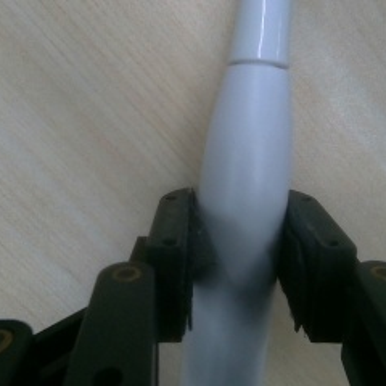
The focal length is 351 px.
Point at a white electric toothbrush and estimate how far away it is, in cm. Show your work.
Location: (246, 185)
Edge pixels: (199, 189), (286, 198)
Apparent span = sqrt((286 - 199)^2 + (198 - 189)^2) = 87 px
Real span ≈ 2.2 cm
Depth = focal length * real span / apparent span = 351 * 2.2 / 87 = 8.9 cm
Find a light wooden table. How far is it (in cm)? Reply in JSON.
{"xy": [7, 121], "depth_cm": 10.7}
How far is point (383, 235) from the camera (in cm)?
11.5
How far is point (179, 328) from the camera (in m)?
0.07
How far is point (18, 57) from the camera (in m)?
0.10
